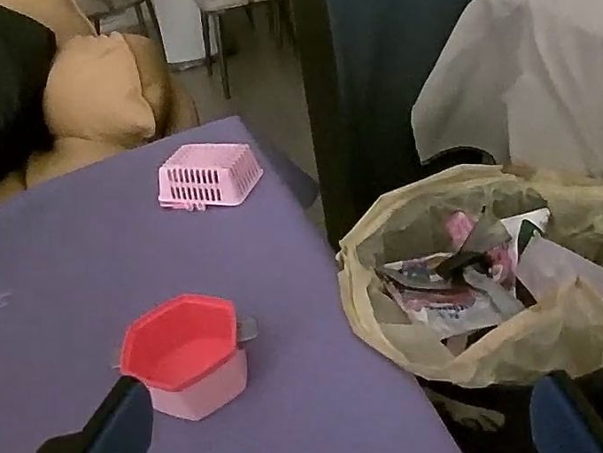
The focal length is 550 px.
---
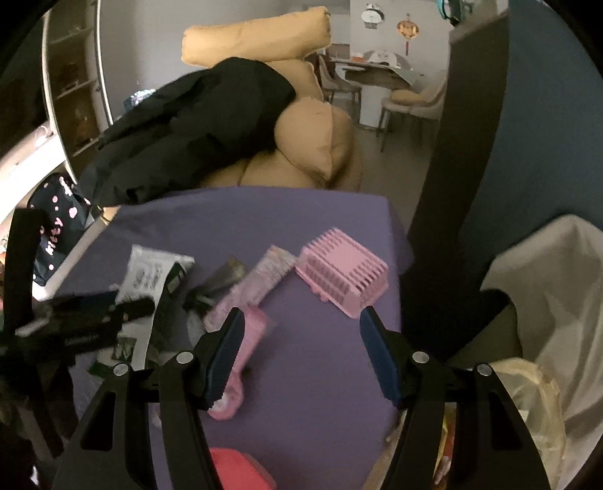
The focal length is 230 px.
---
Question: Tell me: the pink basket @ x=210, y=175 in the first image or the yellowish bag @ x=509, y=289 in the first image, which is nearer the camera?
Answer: The yellowish bag.

